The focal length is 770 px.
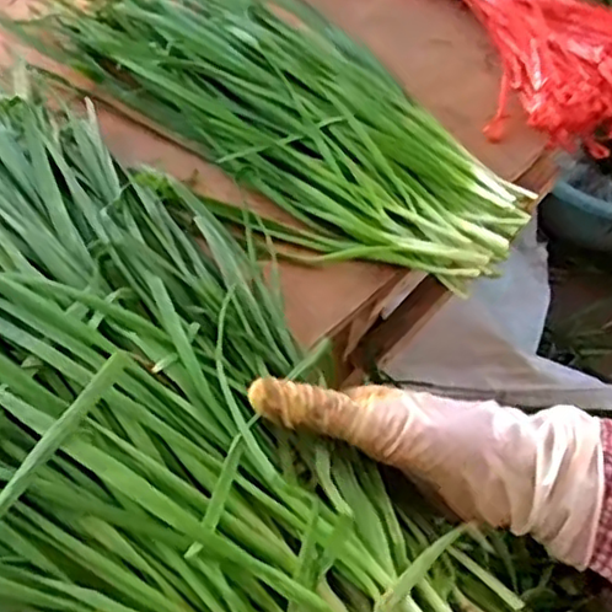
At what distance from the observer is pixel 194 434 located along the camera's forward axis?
318 millimetres

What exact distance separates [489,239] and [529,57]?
0.701 feet

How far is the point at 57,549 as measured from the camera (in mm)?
289

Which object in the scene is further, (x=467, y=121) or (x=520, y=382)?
(x=520, y=382)

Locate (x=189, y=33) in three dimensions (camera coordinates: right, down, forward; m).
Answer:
(-0.085, -0.198, 0.552)

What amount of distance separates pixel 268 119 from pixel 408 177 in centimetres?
10.2

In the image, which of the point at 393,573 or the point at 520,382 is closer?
the point at 393,573

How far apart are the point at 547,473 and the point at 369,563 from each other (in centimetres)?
7.8

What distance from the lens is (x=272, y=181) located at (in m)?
0.49

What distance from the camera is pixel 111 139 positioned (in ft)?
1.69

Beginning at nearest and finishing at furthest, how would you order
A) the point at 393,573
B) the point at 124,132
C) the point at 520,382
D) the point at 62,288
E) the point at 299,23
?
1. the point at 393,573
2. the point at 62,288
3. the point at 124,132
4. the point at 299,23
5. the point at 520,382

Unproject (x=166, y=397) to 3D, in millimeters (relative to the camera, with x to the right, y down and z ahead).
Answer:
(-60, 39, 326)

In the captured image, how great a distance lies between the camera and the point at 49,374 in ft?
1.08

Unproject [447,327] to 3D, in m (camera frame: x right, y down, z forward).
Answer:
(0.132, 0.020, 0.719)

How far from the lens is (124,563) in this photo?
11.30 inches

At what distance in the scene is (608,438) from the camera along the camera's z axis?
31.0 cm

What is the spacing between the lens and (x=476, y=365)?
721mm

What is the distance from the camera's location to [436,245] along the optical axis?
459 mm

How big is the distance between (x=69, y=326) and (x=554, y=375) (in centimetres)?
51.9

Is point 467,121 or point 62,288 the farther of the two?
point 467,121

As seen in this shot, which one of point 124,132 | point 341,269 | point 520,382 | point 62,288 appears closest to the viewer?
point 62,288

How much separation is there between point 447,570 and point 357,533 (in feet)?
0.15

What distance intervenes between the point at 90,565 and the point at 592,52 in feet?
1.60
